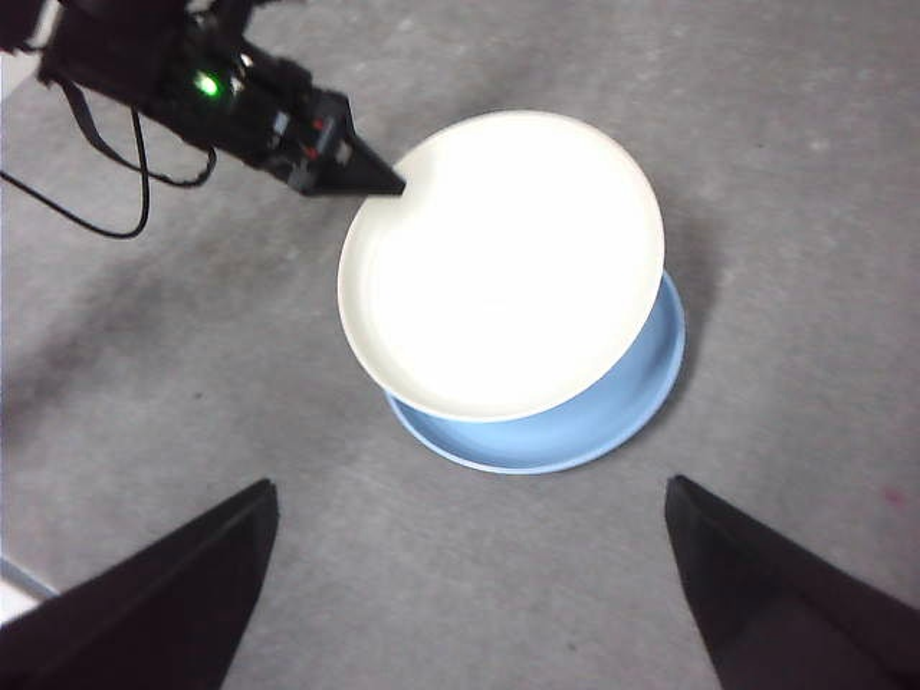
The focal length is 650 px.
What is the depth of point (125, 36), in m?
0.307
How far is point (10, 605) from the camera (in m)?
0.419
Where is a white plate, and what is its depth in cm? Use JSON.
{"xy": [502, 265], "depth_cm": 40.2}
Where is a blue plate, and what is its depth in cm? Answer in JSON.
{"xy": [633, 396], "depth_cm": 40.4}
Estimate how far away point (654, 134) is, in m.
0.522
